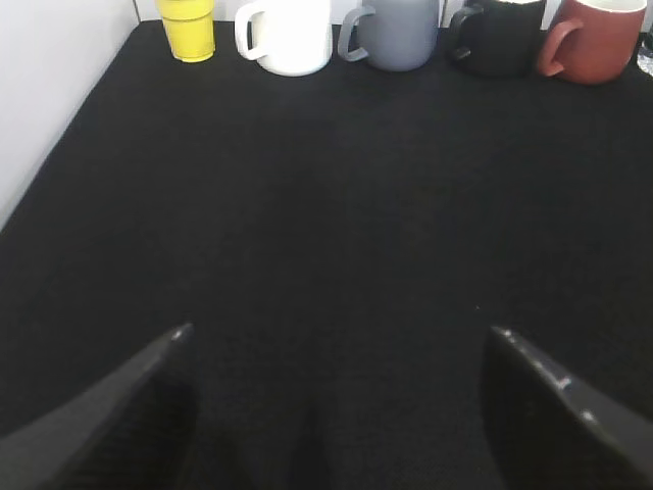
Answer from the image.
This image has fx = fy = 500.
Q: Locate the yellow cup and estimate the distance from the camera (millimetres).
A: column 189, row 27, 538 mm
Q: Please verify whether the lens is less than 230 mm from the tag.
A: There isn't a tag in this view.
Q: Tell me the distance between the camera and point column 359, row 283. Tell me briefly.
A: Somewhere near 350 mm.
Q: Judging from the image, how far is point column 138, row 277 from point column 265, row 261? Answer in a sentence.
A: It's about 89 mm.
